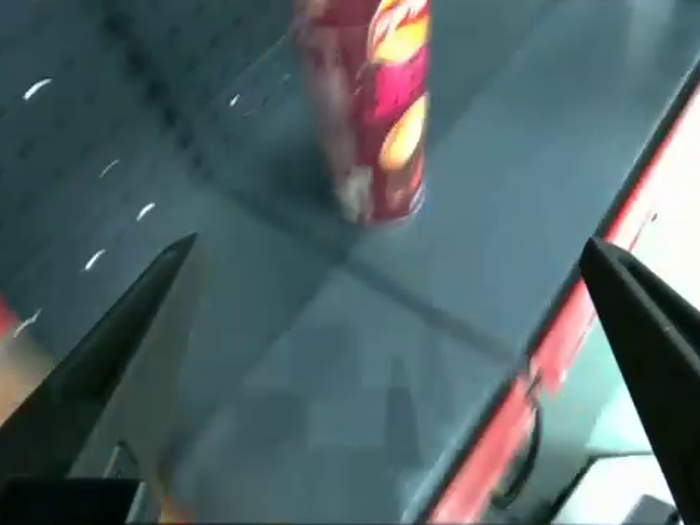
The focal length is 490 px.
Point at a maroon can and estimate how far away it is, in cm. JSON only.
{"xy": [364, 36], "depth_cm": 22.1}
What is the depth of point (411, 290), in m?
0.334
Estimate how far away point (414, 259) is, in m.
0.345
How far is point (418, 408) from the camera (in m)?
0.295
